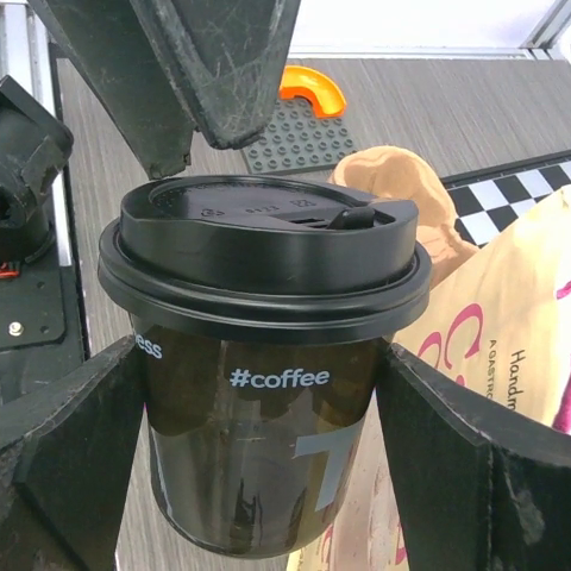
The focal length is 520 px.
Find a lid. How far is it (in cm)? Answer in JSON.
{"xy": [246, 258], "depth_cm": 10.1}
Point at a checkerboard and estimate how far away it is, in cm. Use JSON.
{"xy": [496, 193], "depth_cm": 56.6}
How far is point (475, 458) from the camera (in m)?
0.08
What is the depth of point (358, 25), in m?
0.70
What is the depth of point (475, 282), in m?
0.24
